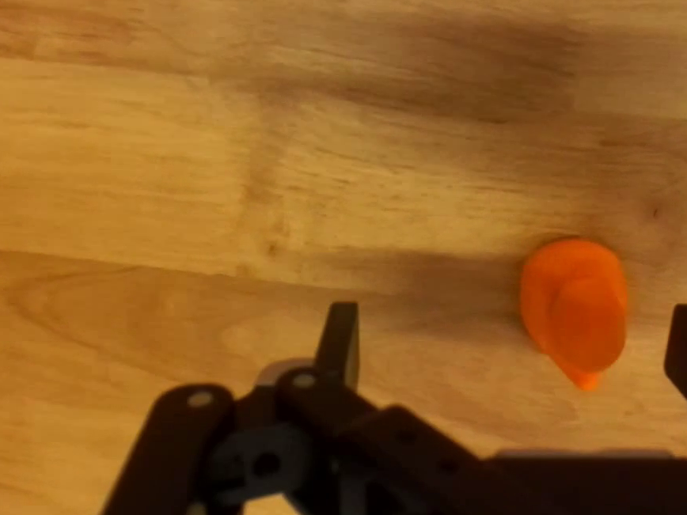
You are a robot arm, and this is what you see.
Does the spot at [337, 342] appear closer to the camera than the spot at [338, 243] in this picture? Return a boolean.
true
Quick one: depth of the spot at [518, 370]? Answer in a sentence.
The distance from the camera to the spot at [518, 370] is 8.9 in.
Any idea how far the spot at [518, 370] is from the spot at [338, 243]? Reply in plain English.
Straight-line distance, the spot at [518, 370] to the spot at [338, 243]: 3.5 in.
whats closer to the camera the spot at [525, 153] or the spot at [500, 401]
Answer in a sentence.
Measured from the camera, the closer of the spot at [525, 153] and the spot at [500, 401] is the spot at [525, 153].
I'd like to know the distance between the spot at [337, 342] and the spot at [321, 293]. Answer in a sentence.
A string stretched from the spot at [337, 342] to the spot at [321, 293] would measure 3.9 in.
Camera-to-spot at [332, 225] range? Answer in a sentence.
The camera sees the spot at [332, 225] at a depth of 8.7 in.
